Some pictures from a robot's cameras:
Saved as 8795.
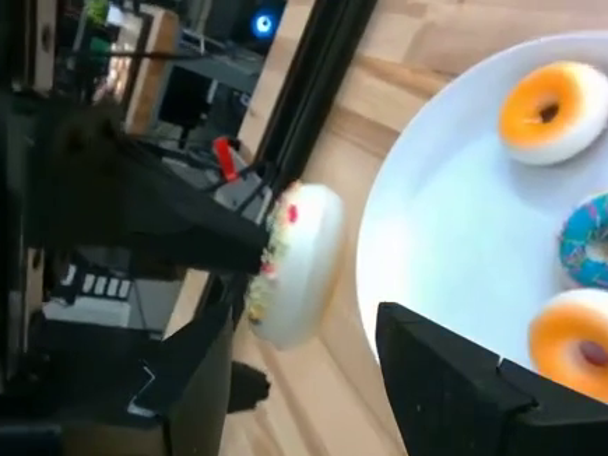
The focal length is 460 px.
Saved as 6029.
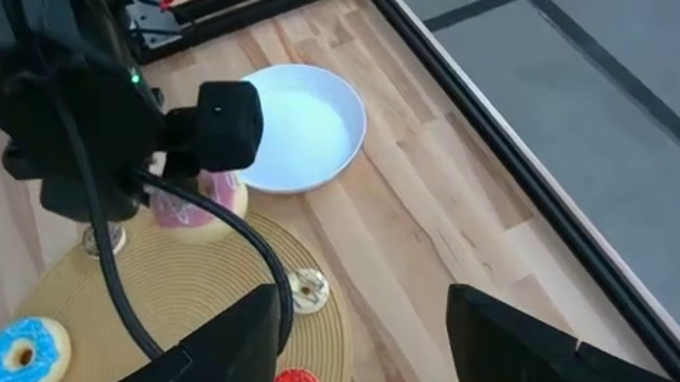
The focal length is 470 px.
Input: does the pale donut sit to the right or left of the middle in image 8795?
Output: right
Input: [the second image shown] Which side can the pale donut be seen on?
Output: left
